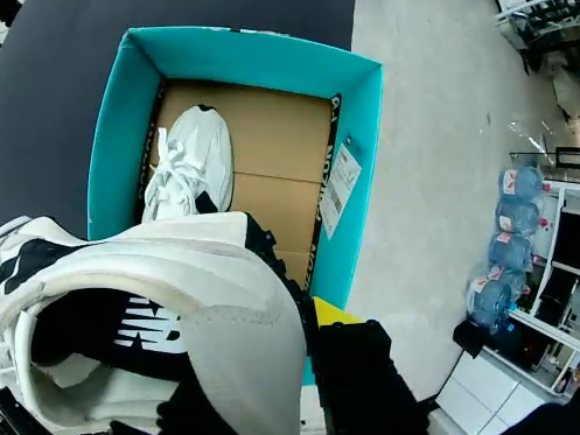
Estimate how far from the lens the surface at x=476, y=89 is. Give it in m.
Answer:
1.312 m
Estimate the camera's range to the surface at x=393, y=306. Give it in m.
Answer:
1.421 m
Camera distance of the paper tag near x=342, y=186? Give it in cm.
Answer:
28.7 cm
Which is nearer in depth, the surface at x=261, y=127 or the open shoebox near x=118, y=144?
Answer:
the open shoebox near x=118, y=144
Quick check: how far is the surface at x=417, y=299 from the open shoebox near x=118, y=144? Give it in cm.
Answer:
175.6 cm
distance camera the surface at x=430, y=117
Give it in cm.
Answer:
125.9 cm
